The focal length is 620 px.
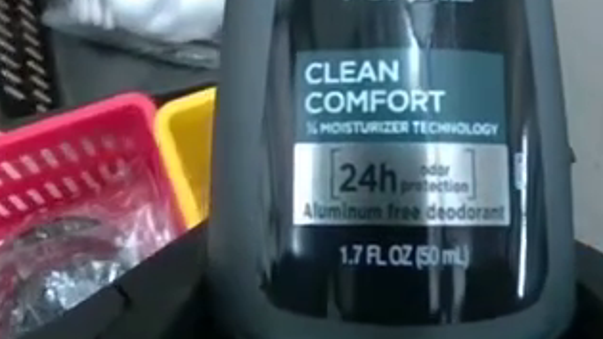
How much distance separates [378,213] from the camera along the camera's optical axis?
71 millimetres

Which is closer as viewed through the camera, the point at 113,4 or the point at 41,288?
the point at 41,288

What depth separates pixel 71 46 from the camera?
0.929ft

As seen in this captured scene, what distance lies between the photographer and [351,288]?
0.233 feet

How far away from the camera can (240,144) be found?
0.078 meters

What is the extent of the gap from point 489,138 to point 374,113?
14 millimetres

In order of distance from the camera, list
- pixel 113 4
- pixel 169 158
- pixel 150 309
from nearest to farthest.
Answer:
pixel 150 309
pixel 169 158
pixel 113 4

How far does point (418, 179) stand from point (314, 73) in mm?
17

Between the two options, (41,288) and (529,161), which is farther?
(41,288)

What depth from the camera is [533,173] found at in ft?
0.243

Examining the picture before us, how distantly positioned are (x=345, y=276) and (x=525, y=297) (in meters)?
0.021

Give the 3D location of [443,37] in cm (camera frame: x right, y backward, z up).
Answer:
(1.6, -7.1, 1.5)

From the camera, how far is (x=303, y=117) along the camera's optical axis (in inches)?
2.87

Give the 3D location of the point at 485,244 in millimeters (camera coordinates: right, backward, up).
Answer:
(21, -71, -8)

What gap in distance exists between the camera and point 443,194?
0.231 feet

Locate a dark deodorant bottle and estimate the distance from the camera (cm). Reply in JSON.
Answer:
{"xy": [393, 108], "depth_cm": 7.1}

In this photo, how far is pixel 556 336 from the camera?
7.5 cm
